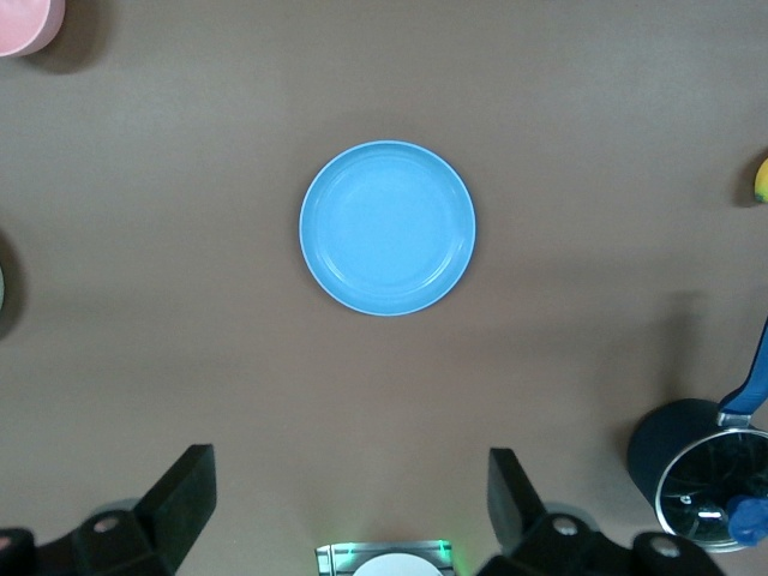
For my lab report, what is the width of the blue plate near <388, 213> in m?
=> 0.198
